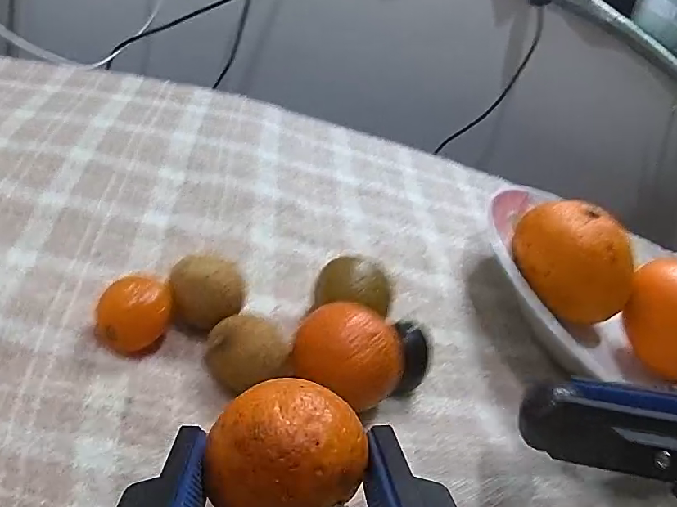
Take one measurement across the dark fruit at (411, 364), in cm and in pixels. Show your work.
Actual size ≈ 2.7 cm
Endpoints: (411, 321), (411, 393)
Size in pixels = 393 - 321 = 72 px
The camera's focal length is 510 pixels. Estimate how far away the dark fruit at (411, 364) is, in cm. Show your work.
Depth = focal length * actual size / size in pixels = 510 * 2.7 / 72 = 19.1 cm
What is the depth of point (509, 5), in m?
0.404
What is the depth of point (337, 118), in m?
0.505
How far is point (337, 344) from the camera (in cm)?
15.3
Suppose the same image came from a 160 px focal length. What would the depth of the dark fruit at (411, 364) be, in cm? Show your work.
Depth = focal length * actual size / size in pixels = 160 * 2.7 / 72 = 6.0 cm
